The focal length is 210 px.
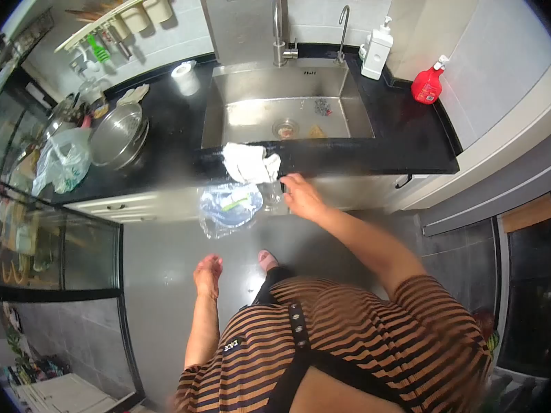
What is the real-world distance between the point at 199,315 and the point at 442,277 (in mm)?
1510

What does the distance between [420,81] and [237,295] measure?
1.470m

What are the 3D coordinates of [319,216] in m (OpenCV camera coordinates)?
(0.090, 0.020, 0.428)

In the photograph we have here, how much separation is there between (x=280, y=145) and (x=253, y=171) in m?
0.110

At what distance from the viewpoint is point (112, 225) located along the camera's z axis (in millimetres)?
1193

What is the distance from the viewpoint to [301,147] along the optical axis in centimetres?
59.4

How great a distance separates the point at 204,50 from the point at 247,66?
22.1 centimetres

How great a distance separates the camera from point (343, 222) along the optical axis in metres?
0.412

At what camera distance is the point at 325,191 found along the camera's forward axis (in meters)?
0.979

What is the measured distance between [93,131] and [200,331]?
897 millimetres

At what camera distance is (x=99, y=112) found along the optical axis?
67.8 cm

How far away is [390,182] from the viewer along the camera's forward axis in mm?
739

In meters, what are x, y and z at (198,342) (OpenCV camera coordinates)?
(-0.159, 0.282, 0.352)

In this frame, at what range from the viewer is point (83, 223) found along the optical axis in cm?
101.8

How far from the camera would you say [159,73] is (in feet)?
2.302

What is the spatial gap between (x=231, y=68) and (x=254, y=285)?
1.150 meters

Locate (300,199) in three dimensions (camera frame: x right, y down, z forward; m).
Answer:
(0.053, -0.014, 0.447)

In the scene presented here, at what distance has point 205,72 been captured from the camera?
0.672m
